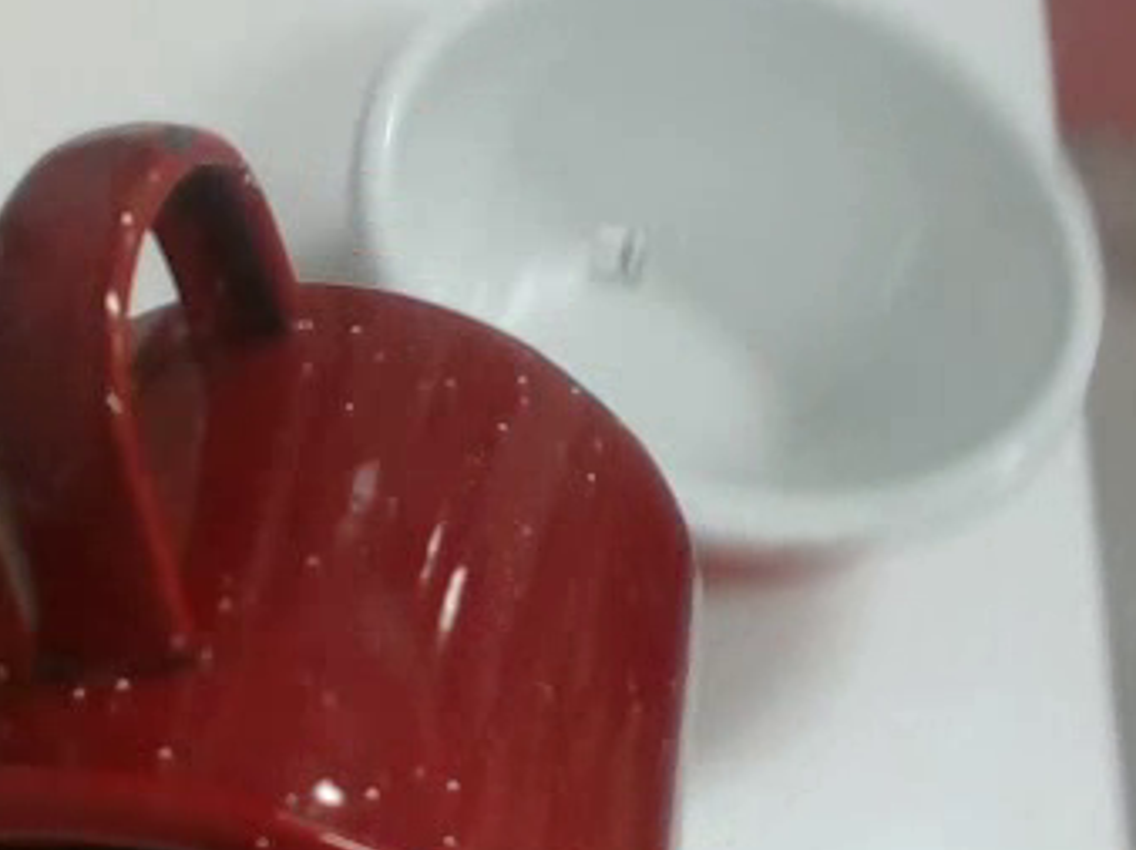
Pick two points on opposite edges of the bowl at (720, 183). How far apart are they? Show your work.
Real size ≈ 14.9 cm
Edges: (467, 6), (1033, 465)
Size in the image = √((1033 − 467)² + (465 − 6)²) = 729 px
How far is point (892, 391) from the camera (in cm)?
44.9
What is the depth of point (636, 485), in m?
0.19
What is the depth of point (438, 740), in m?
0.14
